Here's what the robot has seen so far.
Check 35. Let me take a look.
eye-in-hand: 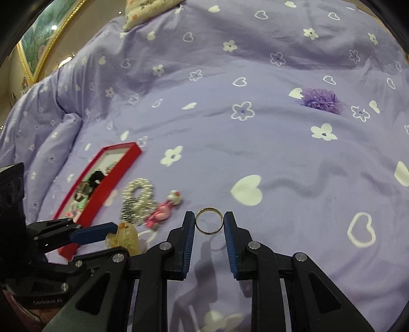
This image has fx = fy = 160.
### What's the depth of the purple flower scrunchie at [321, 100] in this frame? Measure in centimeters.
18.8 centimeters

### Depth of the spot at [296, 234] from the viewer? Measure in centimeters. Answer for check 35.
11.9 centimeters

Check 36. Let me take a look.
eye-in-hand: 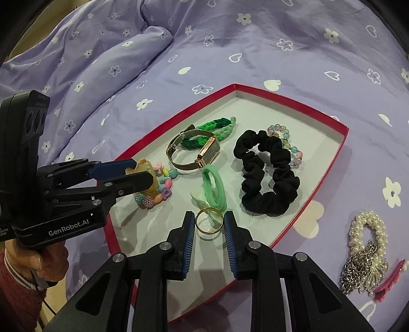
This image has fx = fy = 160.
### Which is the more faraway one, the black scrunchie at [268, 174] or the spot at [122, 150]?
the spot at [122, 150]

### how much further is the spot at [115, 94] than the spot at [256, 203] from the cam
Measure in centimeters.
31.1 centimeters

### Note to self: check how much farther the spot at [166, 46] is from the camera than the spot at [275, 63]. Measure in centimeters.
20.3 centimeters

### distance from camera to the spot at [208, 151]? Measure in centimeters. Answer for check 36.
17.2 centimeters

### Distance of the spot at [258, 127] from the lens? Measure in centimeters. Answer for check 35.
22.8 centimeters

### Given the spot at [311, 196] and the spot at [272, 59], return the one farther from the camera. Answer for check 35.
the spot at [272, 59]

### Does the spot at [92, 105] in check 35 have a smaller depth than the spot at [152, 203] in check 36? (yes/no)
no

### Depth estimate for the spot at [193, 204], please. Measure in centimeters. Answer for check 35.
18.5 centimeters

